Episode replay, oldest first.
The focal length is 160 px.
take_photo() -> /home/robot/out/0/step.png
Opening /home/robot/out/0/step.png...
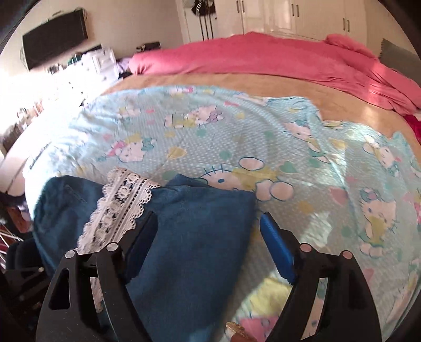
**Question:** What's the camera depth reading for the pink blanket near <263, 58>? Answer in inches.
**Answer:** roughly 18.5 inches

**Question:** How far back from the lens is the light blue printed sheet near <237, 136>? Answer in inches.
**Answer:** roughly 10.0 inches

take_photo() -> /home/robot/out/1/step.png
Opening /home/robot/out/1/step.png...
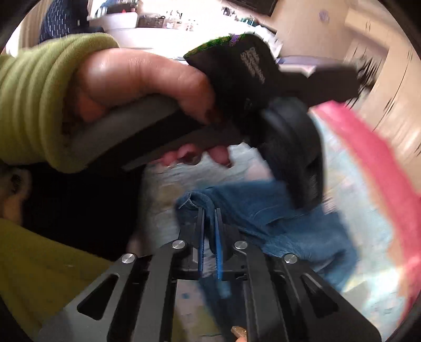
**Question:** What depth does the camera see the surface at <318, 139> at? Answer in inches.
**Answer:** roughly 2.4 inches

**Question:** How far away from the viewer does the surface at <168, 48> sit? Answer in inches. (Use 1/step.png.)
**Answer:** roughly 40.4 inches

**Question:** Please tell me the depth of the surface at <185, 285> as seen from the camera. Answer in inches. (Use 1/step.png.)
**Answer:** roughly 4.8 inches

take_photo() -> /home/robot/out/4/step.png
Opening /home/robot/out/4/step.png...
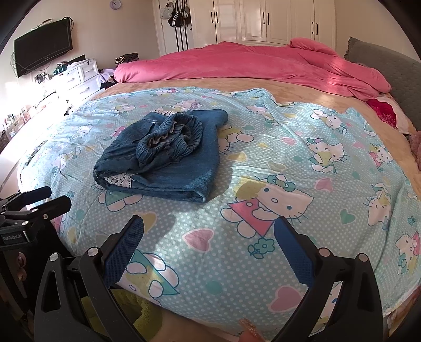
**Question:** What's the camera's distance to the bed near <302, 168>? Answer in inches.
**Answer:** roughly 8.7 inches

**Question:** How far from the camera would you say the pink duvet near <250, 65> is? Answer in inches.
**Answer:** roughly 24.0 inches

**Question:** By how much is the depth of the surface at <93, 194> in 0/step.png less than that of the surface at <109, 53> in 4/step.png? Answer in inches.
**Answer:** 50.2 inches

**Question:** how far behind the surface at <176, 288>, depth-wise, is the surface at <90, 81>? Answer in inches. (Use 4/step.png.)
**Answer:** roughly 40.2 inches

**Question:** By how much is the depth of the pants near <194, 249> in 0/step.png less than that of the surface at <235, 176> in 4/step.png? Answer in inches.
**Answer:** 3.1 inches

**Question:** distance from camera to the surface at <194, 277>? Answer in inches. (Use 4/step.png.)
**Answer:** roughly 5.4 inches

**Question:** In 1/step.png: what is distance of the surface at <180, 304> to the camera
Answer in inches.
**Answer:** roughly 4.4 inches

